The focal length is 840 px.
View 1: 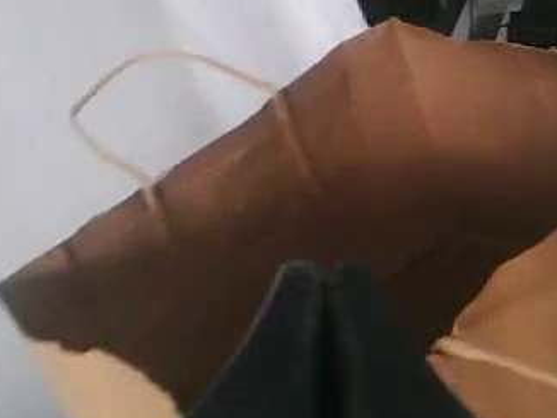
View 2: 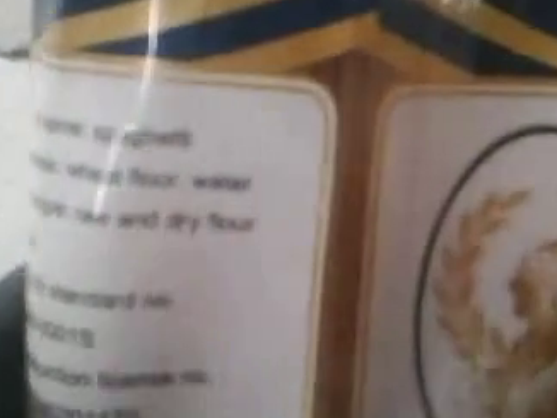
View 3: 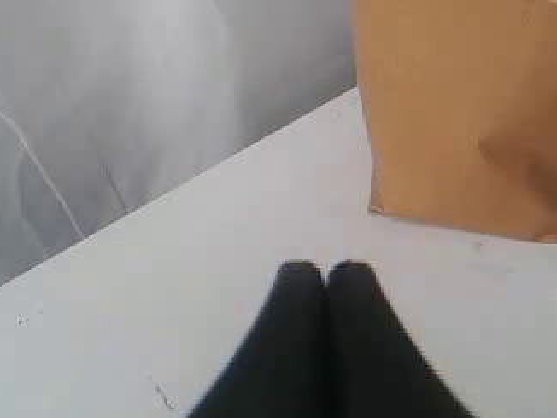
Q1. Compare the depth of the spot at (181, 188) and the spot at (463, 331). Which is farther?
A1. The spot at (181, 188).

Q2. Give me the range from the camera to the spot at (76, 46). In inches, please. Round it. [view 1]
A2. 26 inches.

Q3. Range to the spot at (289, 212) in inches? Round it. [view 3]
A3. 26 inches.

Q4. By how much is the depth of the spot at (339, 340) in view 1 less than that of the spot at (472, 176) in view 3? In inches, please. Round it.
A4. 16 inches.

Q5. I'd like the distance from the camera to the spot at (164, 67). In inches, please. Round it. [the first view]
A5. 30 inches.

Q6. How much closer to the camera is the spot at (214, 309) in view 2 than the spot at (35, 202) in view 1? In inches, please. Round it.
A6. 22 inches.

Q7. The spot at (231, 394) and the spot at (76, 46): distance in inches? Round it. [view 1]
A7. 24 inches.

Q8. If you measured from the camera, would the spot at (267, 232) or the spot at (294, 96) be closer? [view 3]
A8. The spot at (267, 232).

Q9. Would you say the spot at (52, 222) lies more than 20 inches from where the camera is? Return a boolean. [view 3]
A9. True

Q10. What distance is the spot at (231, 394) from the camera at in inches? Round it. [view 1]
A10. 3 inches.

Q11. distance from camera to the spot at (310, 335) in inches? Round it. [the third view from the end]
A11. 4 inches.

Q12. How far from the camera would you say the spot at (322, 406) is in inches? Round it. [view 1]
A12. 4 inches.

